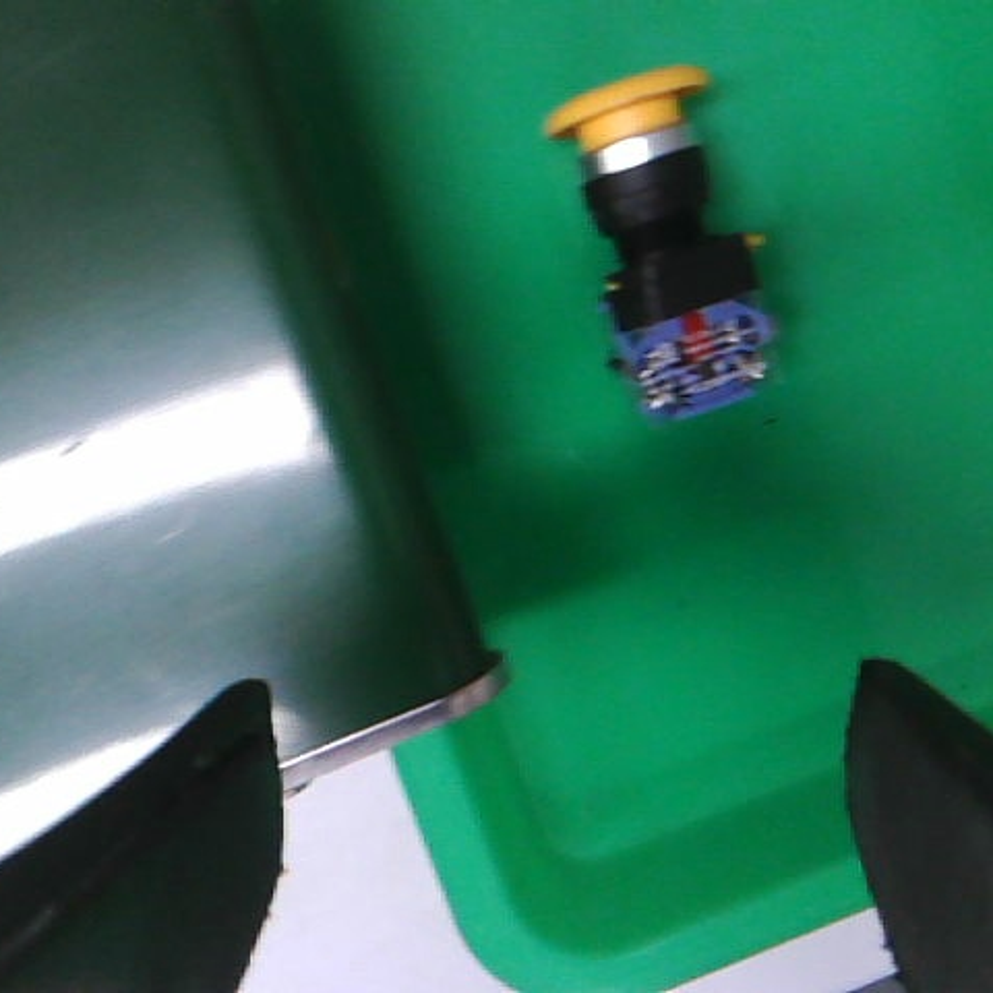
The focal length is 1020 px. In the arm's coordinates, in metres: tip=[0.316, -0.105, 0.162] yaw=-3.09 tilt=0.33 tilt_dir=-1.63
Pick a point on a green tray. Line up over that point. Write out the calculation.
Green tray: pixel (971, 485)
Where the gripper would land: (558, 580)
Gap right in the picture ~ 0.110 m
Gap up in the picture ~ 0.021 m
Picture right, in the arm's axes = (cos(yaw), sin(yaw)) = (cos(-3.09), sin(-3.09)) = (-0.999, -0.052)
Picture up, in the arm's axes = (-sin(yaw), cos(yaw)) = (0.052, -0.999)
Move = gap right * picture right + gap up * picture up = 0.110 * (-0.999, -0.052) + 0.021 * (0.052, -0.999) = (-0.109, -0.027) m
Target = tip + move = (0.316, -0.105) + (-0.109, -0.027) = (0.207, -0.132) m
Length of the move = sqrt((-0.109)**2 + (-0.027)**2) = 0.112 m
Already lined up (within 0.02 m)? 0.112 >= 0.02, so no
